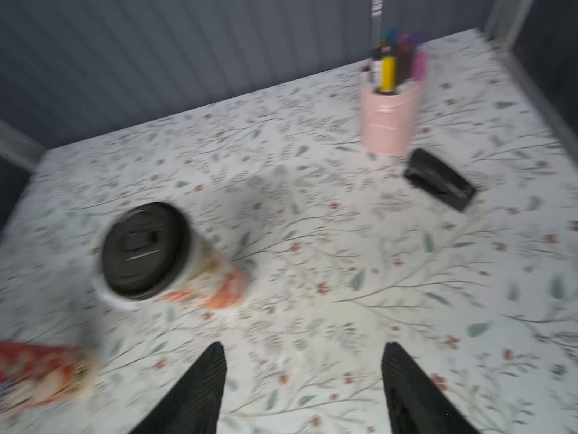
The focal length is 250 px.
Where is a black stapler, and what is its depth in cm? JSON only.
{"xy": [429, 173], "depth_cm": 35.1}
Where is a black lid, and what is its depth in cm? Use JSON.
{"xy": [147, 239], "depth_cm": 21.8}
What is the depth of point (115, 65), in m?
0.52
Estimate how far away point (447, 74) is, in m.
0.48
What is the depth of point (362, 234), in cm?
37.7
